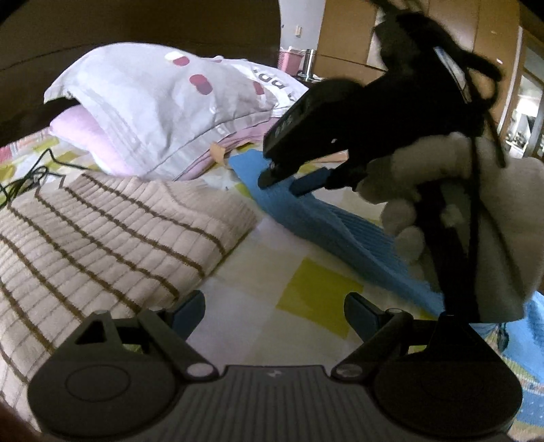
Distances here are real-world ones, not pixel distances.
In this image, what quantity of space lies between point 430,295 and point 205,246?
18.5 centimetres

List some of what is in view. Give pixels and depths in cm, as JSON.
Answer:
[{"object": "striped beige garment", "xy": [102, 231], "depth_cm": 16.0}]

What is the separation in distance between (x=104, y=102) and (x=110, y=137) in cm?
5.4

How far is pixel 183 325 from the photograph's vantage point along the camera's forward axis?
10.8 centimetres

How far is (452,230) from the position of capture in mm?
101

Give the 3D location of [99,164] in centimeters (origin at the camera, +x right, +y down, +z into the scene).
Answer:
(-20.8, -8.5, 24.1)

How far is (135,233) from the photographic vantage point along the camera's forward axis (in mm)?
169

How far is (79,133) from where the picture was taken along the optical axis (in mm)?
249

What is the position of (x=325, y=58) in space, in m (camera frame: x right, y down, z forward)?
(0.444, -1.516, 1.752)

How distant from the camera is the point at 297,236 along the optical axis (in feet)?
0.763

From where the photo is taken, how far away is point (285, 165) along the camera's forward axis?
0.627 ft

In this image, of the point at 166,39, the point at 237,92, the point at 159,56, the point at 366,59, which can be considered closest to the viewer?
the point at 159,56

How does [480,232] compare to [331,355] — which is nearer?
[480,232]

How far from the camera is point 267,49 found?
976 millimetres

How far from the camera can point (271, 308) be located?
0.170m

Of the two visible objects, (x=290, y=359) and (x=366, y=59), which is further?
(x=366, y=59)

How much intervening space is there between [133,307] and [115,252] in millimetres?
50

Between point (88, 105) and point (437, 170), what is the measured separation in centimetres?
35.2
